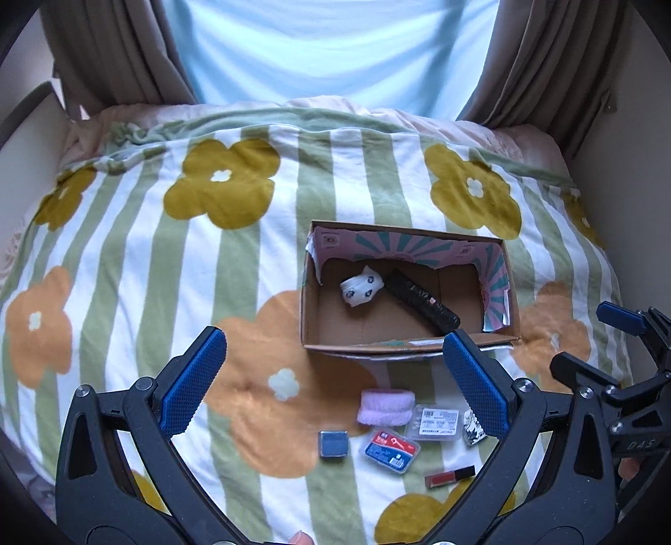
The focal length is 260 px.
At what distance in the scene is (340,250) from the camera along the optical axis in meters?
0.425

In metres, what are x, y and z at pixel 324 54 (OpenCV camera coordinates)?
(-0.034, -0.742, 0.666)

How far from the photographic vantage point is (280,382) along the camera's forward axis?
365 mm

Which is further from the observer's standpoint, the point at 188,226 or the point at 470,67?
the point at 470,67

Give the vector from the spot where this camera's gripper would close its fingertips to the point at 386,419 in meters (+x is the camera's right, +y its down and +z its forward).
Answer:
(0.075, 0.181, 0.189)

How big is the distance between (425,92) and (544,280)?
0.774m

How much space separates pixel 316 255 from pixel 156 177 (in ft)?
1.554

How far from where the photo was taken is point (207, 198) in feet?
1.543

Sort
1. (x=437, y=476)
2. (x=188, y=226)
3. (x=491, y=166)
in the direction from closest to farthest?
1. (x=437, y=476)
2. (x=188, y=226)
3. (x=491, y=166)

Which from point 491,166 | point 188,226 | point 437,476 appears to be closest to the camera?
point 437,476

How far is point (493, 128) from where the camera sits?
0.704m

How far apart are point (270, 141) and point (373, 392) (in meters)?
0.558

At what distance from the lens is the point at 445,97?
2.522 feet

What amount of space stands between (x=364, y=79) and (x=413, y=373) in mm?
919

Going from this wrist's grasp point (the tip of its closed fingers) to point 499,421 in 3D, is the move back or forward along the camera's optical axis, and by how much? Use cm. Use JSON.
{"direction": "back", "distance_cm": 7.2}

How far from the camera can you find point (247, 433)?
0.322 meters

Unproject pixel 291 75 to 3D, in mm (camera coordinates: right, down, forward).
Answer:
(-152, -689, 720)

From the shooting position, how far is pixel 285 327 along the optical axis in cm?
40.4

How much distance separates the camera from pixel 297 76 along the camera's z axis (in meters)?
0.725

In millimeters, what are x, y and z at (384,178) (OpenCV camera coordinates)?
(109, -196, 530)

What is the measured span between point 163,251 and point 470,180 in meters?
0.693

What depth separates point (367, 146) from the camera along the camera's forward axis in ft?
1.809

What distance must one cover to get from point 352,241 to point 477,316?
274mm

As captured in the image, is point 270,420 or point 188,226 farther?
point 188,226

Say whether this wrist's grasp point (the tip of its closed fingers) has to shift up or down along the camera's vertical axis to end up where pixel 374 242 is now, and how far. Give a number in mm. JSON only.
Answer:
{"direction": "up", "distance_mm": 75}

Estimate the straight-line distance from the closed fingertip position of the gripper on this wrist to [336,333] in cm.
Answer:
28.4
